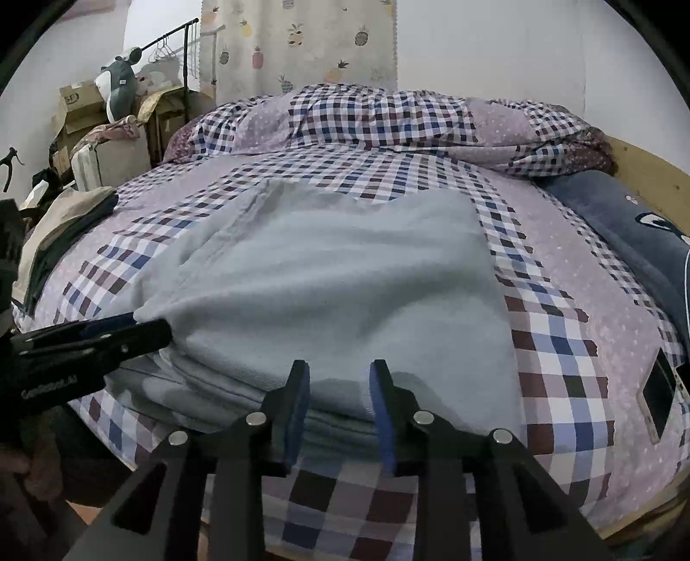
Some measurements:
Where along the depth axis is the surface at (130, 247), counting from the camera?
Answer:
290 mm
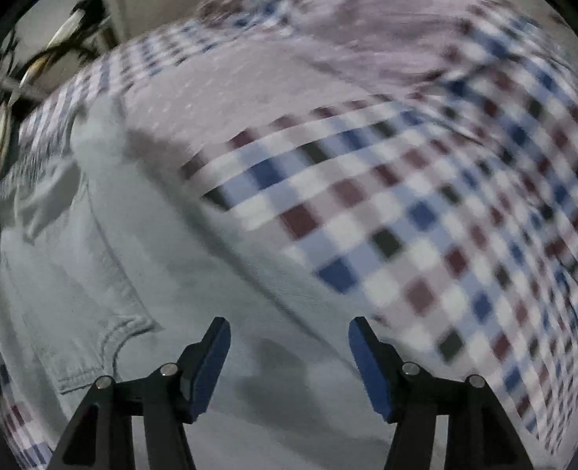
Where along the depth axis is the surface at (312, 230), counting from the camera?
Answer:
169 mm
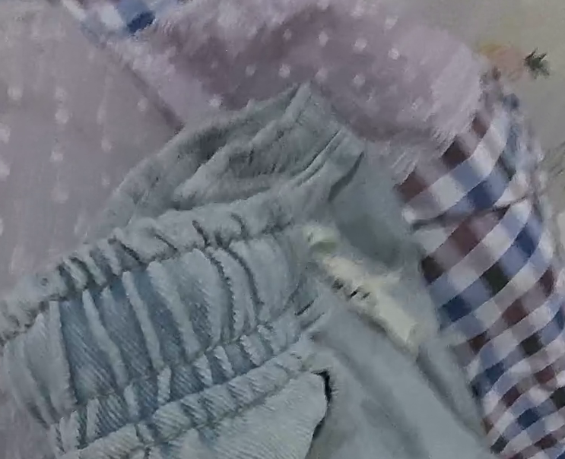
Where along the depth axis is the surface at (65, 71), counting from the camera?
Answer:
245 mm
